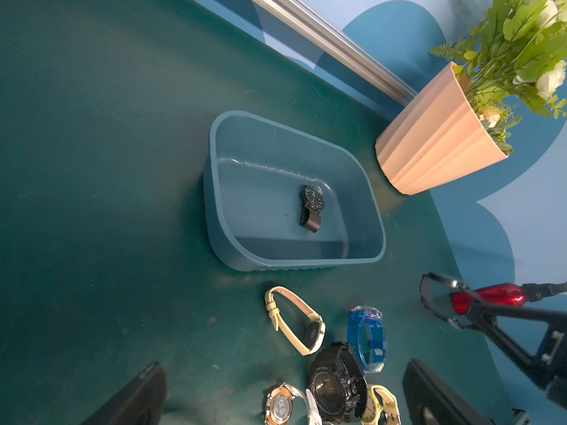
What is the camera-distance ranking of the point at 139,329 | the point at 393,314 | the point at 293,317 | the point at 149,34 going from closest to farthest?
the point at 139,329 → the point at 293,317 → the point at 149,34 → the point at 393,314

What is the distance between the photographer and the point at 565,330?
19.2 cm

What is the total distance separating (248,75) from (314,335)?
366 mm

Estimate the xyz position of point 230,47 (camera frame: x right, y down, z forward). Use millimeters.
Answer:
(-84, -245, 388)

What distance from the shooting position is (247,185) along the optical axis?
0.986ft

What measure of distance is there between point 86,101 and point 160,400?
26.8cm

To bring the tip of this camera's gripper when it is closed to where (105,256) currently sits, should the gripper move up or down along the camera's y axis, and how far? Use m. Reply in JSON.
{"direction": "up", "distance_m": 0.019}

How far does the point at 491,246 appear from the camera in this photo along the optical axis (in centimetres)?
55.6

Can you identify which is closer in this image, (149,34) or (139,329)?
(139,329)

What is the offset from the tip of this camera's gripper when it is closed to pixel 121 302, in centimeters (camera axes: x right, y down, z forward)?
(-13.3, 1.5, 9.9)

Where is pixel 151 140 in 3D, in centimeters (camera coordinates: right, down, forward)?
(-14.1, -7.2, 25.8)

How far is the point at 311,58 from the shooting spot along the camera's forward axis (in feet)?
1.598

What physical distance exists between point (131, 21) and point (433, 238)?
650 millimetres

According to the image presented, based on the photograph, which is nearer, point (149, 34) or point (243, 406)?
point (243, 406)

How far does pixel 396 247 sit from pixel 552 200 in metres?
0.373

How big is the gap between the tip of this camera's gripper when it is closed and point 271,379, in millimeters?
177

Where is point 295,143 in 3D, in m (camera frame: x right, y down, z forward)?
(0.016, -0.084, 0.316)

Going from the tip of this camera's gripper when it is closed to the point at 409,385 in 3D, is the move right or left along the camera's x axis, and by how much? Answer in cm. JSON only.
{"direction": "right", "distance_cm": 4.6}

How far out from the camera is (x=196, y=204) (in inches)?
10.19

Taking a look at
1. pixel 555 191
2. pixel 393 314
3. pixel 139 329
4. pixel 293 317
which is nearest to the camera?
pixel 139 329

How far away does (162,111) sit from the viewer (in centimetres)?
27.8

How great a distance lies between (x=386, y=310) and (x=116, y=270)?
36.1 cm

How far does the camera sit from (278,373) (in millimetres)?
241

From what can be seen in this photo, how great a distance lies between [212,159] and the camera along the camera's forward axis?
0.699ft

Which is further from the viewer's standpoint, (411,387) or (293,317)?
(293,317)

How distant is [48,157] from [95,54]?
0.414 ft

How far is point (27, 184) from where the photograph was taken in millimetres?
189
